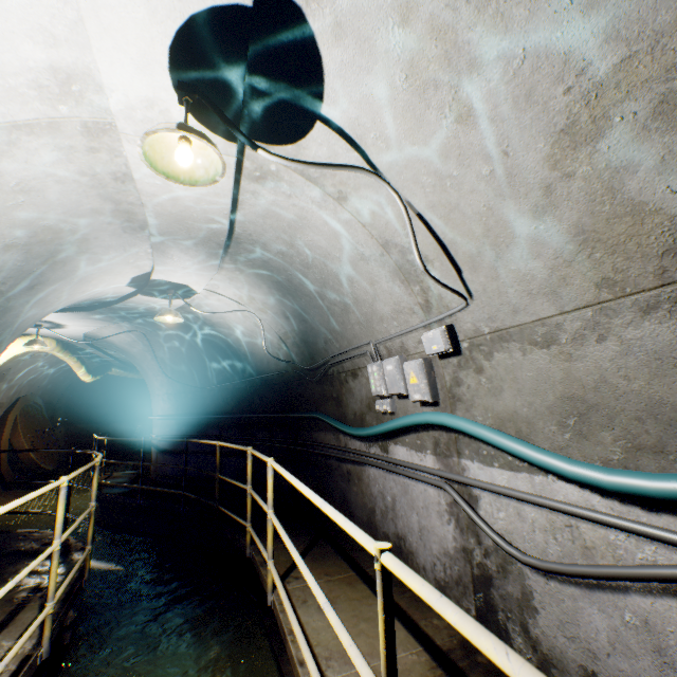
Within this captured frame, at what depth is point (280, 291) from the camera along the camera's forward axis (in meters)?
5.13

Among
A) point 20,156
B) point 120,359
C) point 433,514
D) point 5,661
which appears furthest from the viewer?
point 120,359

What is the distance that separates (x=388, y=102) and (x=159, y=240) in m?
3.12

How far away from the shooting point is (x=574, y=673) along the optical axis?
1.95m

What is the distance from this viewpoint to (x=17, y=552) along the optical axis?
4516 millimetres

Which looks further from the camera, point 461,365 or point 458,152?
point 461,365

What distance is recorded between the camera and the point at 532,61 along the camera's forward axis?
1526mm

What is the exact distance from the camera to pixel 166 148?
6.82 feet

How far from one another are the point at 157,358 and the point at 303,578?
6346 mm

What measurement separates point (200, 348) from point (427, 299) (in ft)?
21.1

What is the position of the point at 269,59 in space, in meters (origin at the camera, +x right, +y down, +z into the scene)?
(-0.42, -1.69, 2.05)

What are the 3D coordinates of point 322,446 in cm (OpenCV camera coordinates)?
(-27, 178, 555)

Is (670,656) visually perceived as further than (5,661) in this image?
No

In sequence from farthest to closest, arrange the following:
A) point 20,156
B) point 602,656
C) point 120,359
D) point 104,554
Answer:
point 120,359 → point 104,554 → point 20,156 → point 602,656

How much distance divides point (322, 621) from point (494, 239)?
328 centimetres

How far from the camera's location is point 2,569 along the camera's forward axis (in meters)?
4.03

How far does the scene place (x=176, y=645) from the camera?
4.07 metres

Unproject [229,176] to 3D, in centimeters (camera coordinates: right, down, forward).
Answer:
(-95, -141, 293)

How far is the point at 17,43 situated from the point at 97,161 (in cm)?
98

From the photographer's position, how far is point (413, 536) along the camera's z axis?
3.52 metres

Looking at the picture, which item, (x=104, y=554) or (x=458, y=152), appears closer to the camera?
(x=458, y=152)

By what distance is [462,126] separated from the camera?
1.91 metres

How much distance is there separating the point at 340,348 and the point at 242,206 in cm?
227
